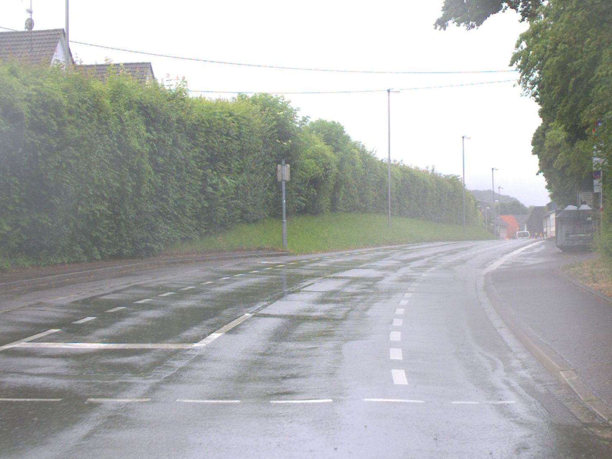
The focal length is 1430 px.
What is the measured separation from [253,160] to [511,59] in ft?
126

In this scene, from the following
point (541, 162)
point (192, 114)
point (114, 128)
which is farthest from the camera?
point (192, 114)

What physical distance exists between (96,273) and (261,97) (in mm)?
23749

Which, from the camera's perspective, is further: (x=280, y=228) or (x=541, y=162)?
(x=280, y=228)

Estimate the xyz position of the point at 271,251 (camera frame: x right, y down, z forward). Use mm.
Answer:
(-1184, 747, 49378)

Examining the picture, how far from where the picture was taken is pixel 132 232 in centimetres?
3824

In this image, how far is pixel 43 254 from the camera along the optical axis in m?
32.8

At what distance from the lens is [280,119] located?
53733 millimetres

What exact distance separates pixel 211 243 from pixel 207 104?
4.36 meters

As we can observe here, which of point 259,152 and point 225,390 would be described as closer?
point 225,390

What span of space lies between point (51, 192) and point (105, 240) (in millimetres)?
5070

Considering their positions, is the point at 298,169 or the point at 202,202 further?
the point at 298,169

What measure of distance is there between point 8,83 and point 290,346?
78.1 ft

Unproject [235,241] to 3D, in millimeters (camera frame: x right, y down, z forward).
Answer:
(-2339, 402, 47211)

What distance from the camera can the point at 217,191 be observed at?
151 feet

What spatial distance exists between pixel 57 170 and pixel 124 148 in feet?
17.5

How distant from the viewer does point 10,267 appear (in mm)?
30138

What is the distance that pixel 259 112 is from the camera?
164ft

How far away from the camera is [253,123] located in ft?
159

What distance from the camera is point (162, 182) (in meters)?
40.1

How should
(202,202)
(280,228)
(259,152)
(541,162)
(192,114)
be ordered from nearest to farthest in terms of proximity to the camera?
(541,162), (192,114), (202,202), (259,152), (280,228)

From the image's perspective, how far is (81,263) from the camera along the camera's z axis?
35.2 m

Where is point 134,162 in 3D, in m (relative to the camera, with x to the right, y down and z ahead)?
(-4.59, -1.79, 38.29)
